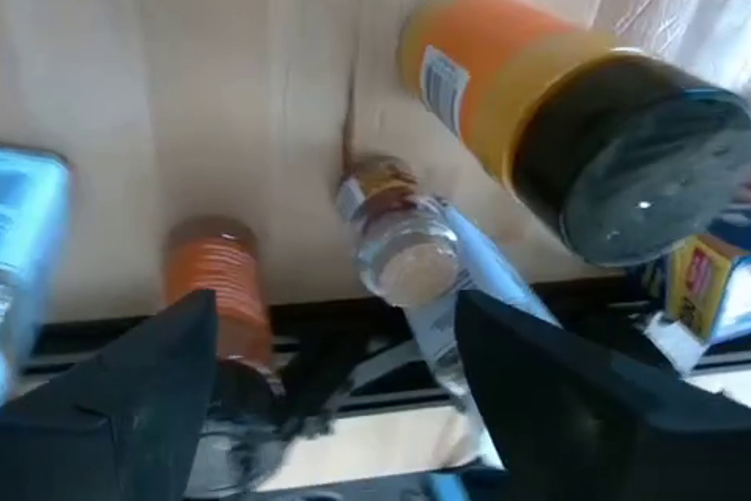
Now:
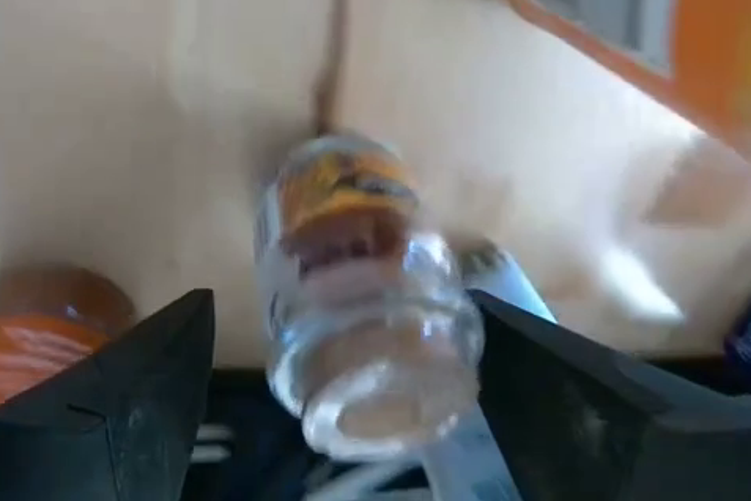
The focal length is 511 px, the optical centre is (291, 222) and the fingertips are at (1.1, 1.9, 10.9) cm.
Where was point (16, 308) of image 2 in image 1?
[197, 237]
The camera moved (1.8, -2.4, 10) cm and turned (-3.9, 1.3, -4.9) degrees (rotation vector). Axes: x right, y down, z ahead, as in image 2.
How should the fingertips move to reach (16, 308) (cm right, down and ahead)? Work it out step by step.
In image 1: (197, 237)
Lens distortion: small
With the camera's turn undone = (197, 237) rotated by (3.9, -1.3, 4.9) degrees = (185, 194)
Parallax in x = 185 - 16 = 169 px
Pixels from centre = 185 - 291 = -106 px
Depth = (focal length × move right - pixels from centre × move ahead) / parallax = (511 × 1.8 - (-106) × 10) / 169 = (919.8 - (-1060)) / 169 = 1979.8 / 169 = 11.7 cm
Right of the camera = (x - centre x) × depth / focal length = (16 - 291) × 11.7 / 511 = -6.3 cm
Down from the camera = (y - centre y) × depth / focal length = (308 - 222) × 11.7 / 511 = 2.0 cm
From the fingertips = (right, down, depth) - fingertips = (-6.3, 2.0, 11.7) - (1.1, 1.9, 10.9) = (-7.4, 0.1, 0.8) cm
Would the fingertips close on that exact spot? no
